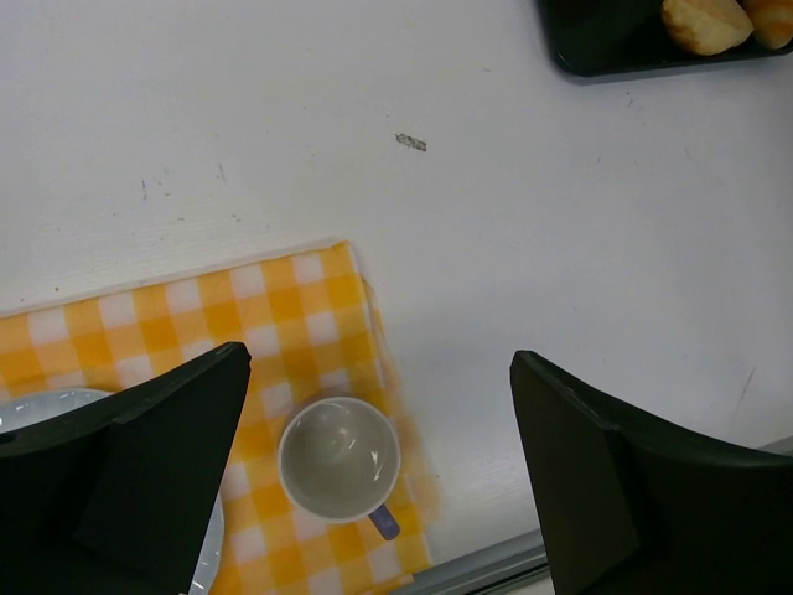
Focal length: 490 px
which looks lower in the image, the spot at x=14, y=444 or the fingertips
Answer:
The spot at x=14, y=444.
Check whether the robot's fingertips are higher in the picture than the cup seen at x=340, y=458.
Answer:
Yes.
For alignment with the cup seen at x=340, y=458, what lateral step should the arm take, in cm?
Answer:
Left by 4.0cm.
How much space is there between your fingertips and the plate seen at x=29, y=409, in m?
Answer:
0.319m.
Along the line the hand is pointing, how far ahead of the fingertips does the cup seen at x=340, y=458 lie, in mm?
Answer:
69mm.
